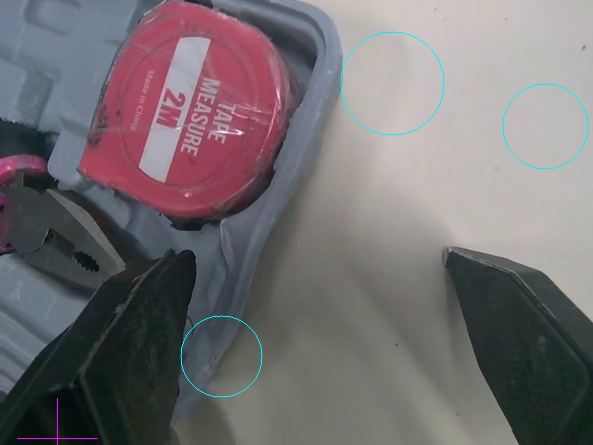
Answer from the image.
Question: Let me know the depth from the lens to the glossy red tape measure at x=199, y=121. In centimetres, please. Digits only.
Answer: 8.4

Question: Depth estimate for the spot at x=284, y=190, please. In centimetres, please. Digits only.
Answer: 8.8

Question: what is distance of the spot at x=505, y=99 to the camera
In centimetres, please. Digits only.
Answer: 9.5

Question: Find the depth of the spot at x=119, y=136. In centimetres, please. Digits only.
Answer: 9.1

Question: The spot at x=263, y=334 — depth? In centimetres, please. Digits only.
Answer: 10.7

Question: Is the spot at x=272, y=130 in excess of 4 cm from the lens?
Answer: Yep.

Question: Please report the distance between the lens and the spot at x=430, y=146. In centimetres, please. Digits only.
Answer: 9.9

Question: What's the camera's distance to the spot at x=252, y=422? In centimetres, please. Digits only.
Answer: 10.8

